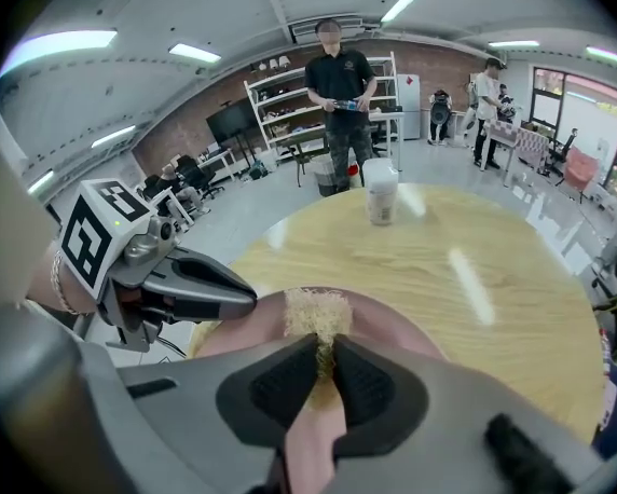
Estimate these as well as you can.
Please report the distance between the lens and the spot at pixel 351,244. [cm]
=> 22.8 cm
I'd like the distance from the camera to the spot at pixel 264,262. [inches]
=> 10.3 in
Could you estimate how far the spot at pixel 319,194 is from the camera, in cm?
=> 203.7 cm
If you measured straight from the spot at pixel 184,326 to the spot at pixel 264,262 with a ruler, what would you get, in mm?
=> 1493 mm
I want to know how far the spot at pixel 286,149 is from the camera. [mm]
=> 3857 mm
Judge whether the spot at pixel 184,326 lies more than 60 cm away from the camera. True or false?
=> True
